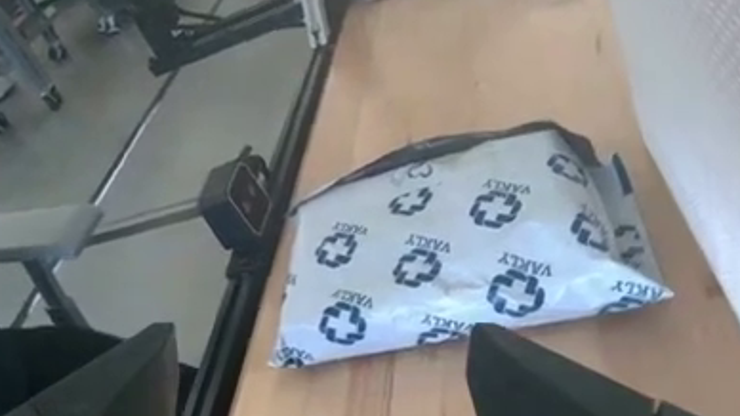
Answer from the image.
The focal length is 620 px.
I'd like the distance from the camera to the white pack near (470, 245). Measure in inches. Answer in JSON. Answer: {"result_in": 12.0}
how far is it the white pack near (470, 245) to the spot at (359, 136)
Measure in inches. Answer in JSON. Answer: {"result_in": 9.2}
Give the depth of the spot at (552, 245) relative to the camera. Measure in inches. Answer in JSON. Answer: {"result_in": 11.4}
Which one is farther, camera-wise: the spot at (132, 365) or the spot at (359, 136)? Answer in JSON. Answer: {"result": "spot at (359, 136)"}
